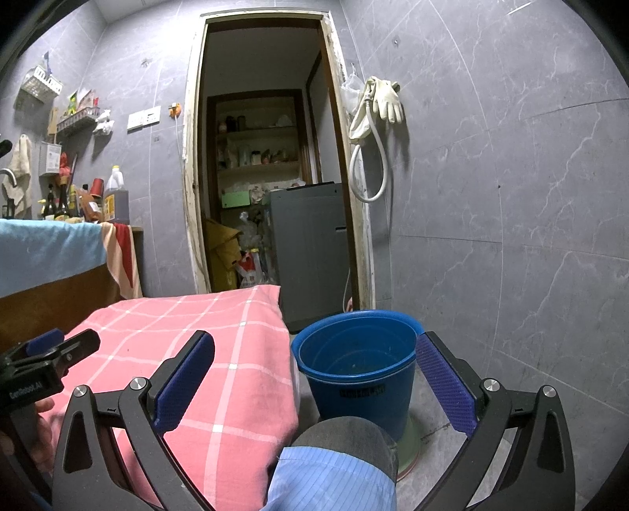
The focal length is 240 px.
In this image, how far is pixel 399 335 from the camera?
0.51 m

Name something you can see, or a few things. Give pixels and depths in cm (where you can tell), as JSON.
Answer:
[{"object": "grey appliance", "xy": [310, 251], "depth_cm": 137.6}, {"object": "blue plastic bucket", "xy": [355, 367], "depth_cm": 58.8}, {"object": "knee", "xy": [347, 435]}, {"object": "grey tiled wall", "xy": [511, 196], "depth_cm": 42.1}]

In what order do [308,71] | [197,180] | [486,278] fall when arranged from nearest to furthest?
[486,278] → [197,180] → [308,71]

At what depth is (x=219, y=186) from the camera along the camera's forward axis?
2.02 m

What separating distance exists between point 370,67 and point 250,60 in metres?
1.31

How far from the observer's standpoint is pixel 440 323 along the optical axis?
762 millimetres

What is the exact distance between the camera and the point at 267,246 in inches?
64.74

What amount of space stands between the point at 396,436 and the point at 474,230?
0.57 metres

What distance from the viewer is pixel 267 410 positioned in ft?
0.73

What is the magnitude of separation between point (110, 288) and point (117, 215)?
278mm

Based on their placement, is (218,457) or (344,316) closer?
(218,457)

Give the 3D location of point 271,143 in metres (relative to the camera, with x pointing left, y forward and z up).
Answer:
(0.396, 2.106, 1.147)

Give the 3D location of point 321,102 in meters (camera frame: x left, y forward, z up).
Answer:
(-0.075, 1.682, 1.318)

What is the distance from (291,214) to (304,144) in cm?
115.0

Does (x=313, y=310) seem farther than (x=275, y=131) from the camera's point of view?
No

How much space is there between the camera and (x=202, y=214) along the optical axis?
3.197 feet

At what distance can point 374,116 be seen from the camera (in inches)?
33.38

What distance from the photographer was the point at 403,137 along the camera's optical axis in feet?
2.62
